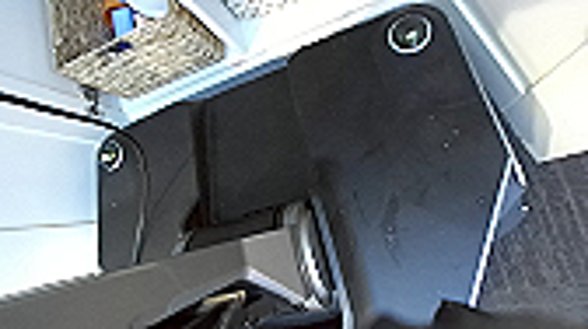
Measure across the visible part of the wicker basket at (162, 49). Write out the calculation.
Actual size ≈ 36.0 cm
Edges: (54, 49), (222, 49)
Apparent size = 222 - 54 = 168 px
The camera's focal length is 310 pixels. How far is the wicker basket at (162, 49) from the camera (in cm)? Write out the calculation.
Distance from the camera = focal length · actual size / apparent size = 310 · 36.0 / 168 = 66.4 cm
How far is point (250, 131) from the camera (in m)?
0.516
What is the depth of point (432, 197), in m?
0.363
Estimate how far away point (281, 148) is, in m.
0.481
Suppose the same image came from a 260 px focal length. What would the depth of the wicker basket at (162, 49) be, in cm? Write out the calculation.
Distance from the camera = focal length · actual size / apparent size = 260 · 36.0 / 168 = 55.7 cm
